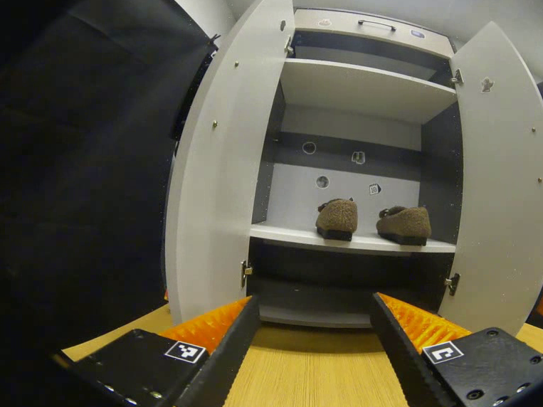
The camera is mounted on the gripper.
What is the depth value of the surface at (x=238, y=83)? Roughly is fine.

256 millimeters

If I'm looking through this camera, how far away is the surface at (x=159, y=181)? Roughly is fine.

800 millimeters

At what distance from the camera does the surface at (x=454, y=124) appear? Roughly is fine.

385 millimeters

Using depth, how far is the surface at (x=376, y=112) from the surface at (x=416, y=119)? Roughly is fine.

133 millimeters

Let me know the depth of the surface at (x=278, y=315). Roughly is fine.

488 millimeters

